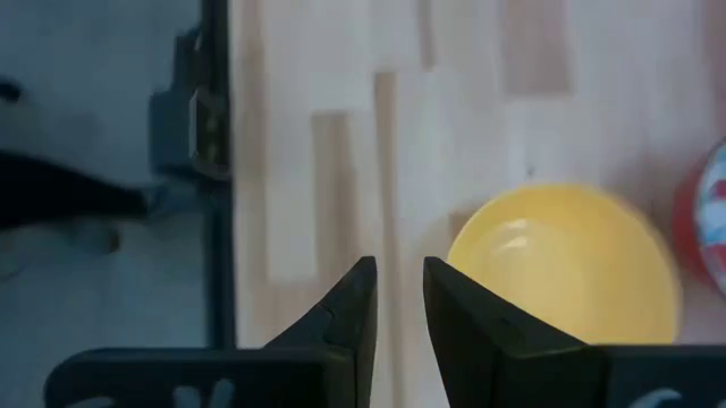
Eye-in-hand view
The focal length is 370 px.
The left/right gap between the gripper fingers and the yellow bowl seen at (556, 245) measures 111 millimetres right.
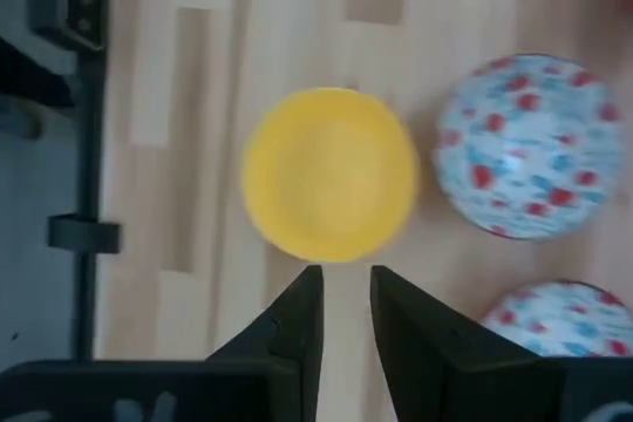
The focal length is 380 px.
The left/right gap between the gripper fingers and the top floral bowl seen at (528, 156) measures 120 millimetres right.
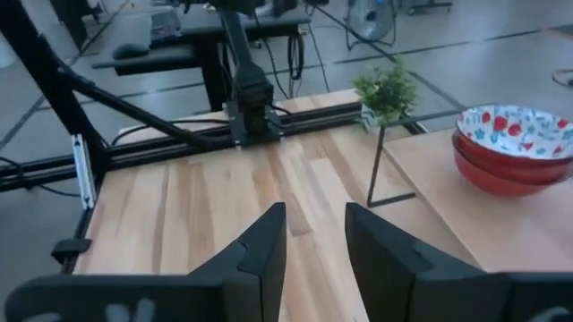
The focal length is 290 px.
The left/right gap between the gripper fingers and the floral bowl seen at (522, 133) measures 271 millimetres right.
